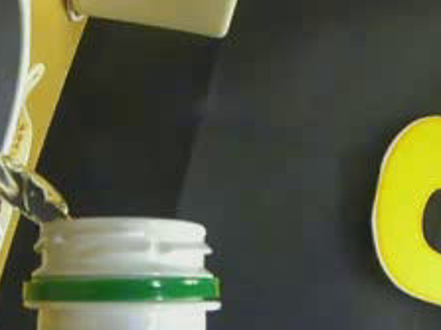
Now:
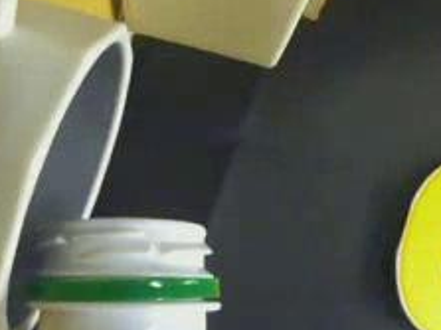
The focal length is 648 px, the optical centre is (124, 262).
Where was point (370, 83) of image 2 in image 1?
[328, 50]
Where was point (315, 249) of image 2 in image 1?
[289, 219]
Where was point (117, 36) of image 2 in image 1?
out of view
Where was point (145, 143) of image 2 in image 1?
[108, 126]
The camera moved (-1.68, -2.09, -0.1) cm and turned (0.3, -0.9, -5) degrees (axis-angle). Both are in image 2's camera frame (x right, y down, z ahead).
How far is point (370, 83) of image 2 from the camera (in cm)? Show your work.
In image 1: (328, 50)
Lens distortion: too large to triangulate
Estimated depth ≈ 76.0 cm
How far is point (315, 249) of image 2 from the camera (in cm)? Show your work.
In image 1: (289, 219)
Lens distortion: too large to triangulate
Estimated depth ≈ 76.8 cm
